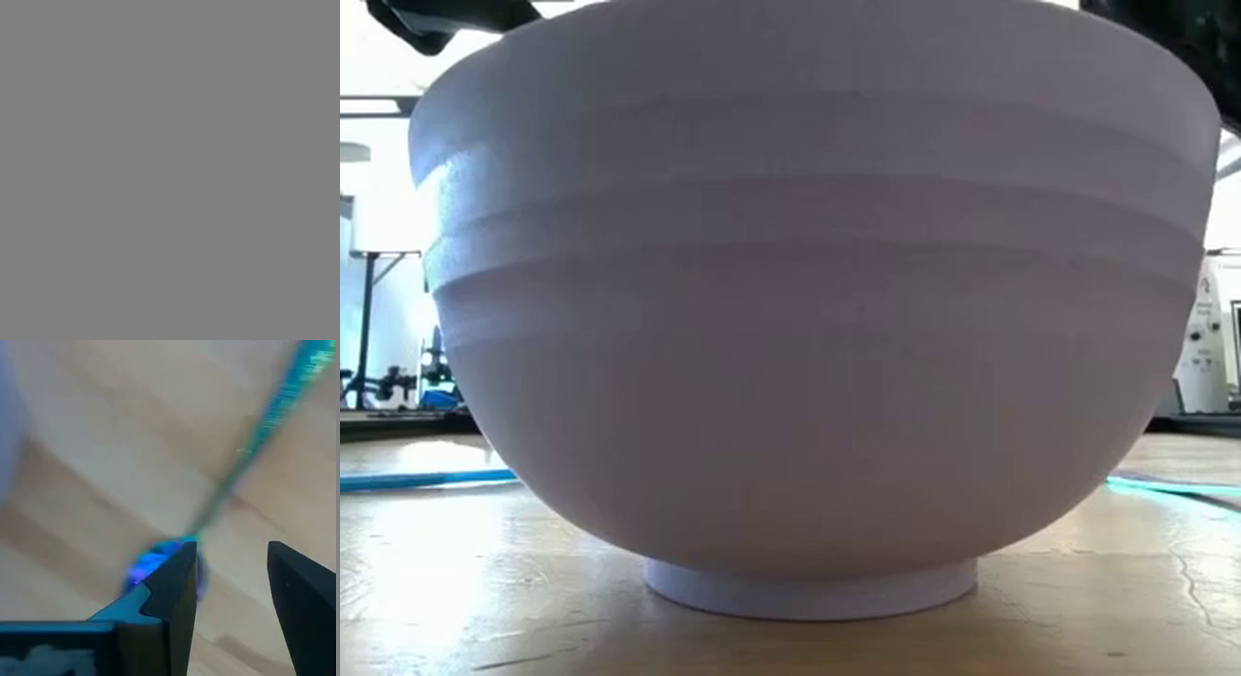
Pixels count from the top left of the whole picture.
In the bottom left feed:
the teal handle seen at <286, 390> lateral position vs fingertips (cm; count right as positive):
2.6
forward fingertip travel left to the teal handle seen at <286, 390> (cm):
5.9
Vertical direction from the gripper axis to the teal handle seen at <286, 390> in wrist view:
up
